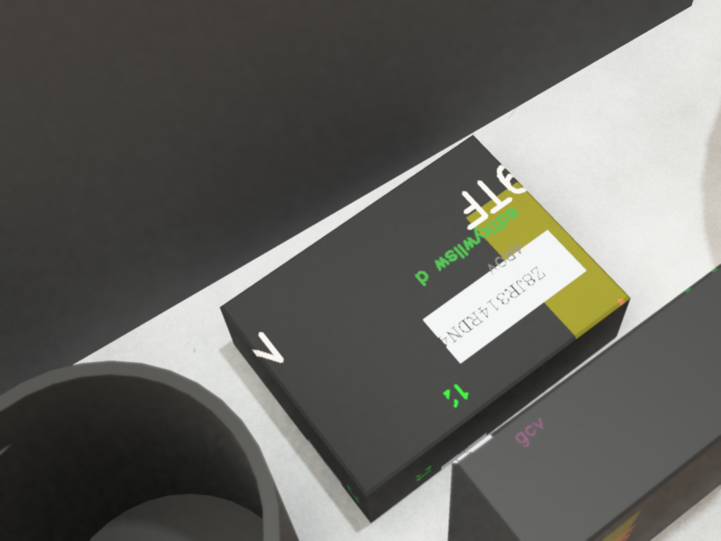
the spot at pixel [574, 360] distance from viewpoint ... 0.319 m
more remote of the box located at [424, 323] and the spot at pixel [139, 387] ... The box located at [424, 323]
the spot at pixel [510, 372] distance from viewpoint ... 0.298 m
